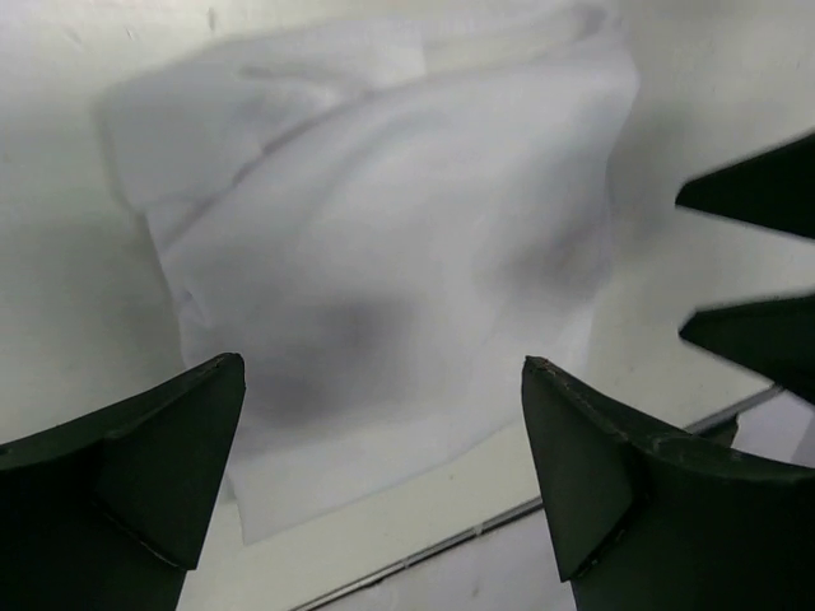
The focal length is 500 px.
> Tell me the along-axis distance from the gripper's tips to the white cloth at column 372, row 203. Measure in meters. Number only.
0.105
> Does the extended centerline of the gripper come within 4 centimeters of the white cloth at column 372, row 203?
Yes
